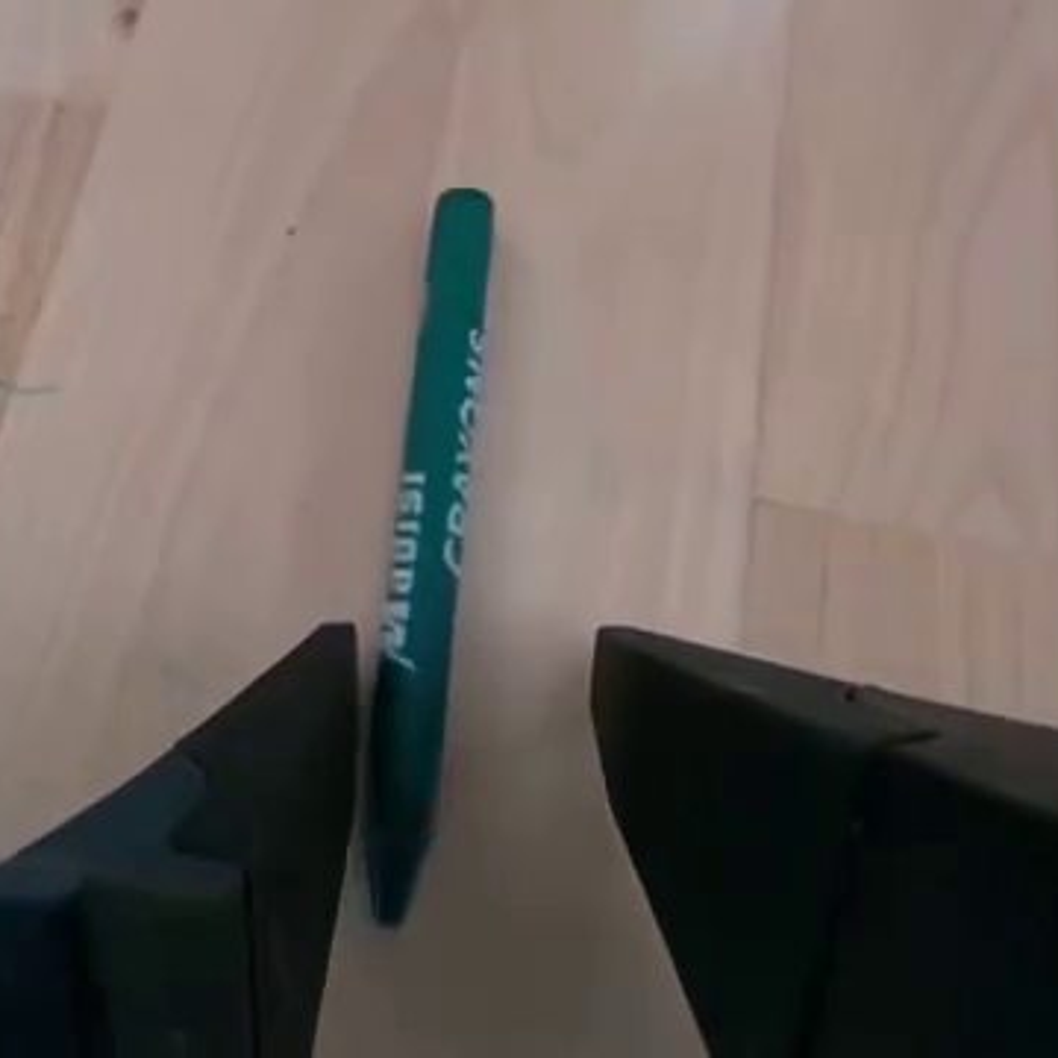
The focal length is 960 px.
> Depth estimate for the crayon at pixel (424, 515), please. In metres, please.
Approximately 0.112 meters
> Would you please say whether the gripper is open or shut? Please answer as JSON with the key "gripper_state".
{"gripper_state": "open"}
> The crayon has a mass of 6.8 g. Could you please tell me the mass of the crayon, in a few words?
6.8 g
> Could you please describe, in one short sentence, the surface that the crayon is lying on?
The crayon is lying on a light-coloured wooden surface.
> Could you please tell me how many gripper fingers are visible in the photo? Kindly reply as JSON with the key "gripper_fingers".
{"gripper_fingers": 2}
